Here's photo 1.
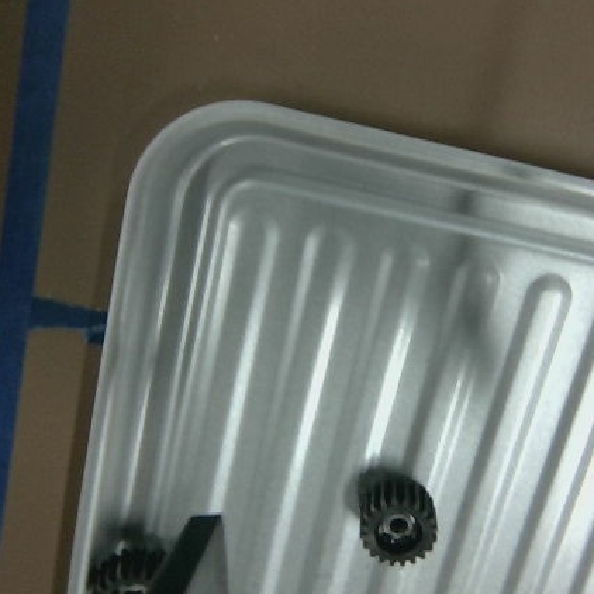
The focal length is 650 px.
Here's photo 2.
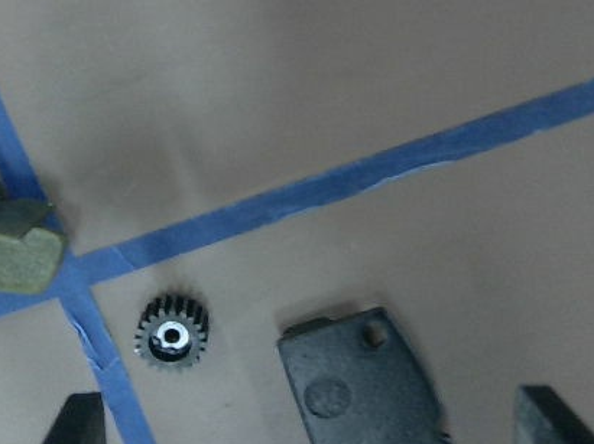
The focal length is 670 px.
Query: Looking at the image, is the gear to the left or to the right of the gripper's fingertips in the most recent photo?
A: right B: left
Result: B: left
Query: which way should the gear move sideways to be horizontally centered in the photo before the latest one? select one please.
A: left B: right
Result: A: left
